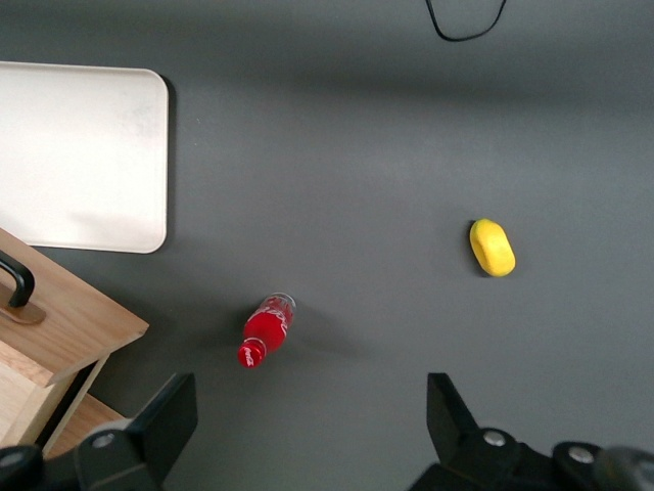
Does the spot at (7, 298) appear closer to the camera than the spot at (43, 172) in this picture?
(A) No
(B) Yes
B
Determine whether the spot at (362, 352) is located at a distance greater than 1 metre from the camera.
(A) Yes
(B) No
B
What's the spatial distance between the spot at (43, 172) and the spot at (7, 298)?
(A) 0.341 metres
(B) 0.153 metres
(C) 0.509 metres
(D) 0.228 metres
A
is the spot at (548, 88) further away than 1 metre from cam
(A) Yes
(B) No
B
